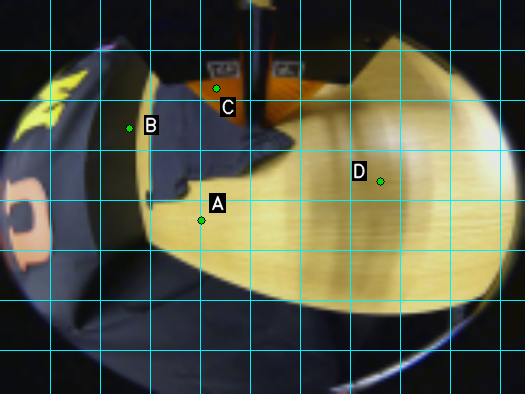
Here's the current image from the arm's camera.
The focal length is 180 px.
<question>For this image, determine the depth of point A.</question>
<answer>That's 8.9 inches.</answer>
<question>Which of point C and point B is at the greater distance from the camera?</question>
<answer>Point B, I'd say.</answer>
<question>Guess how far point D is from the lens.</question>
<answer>Estimated at 3.7 inches.</answer>
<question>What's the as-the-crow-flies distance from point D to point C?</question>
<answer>It's about 4.7 inches.</answer>
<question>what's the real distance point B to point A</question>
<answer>It's about 21.2 inches.</answer>
